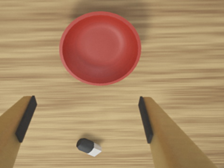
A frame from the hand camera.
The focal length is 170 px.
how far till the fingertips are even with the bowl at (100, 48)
About 9.3 cm along the axis.
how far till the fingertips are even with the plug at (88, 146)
About 7.7 cm along the axis.
